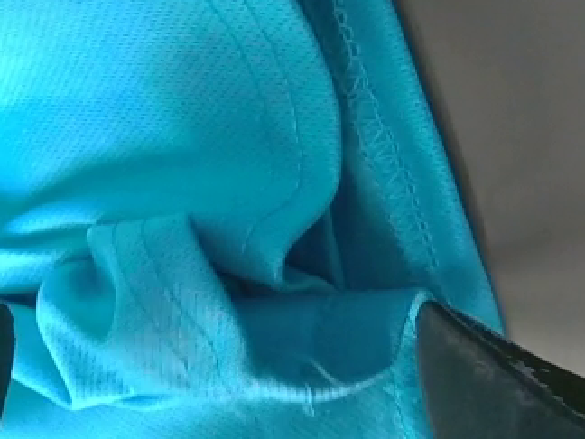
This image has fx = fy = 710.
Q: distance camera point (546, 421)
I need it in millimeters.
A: 94
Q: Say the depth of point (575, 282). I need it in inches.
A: 5.5
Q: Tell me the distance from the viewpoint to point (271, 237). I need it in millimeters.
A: 149
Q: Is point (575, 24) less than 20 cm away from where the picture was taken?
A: yes
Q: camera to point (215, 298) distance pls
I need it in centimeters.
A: 15.1
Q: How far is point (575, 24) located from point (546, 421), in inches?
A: 2.4
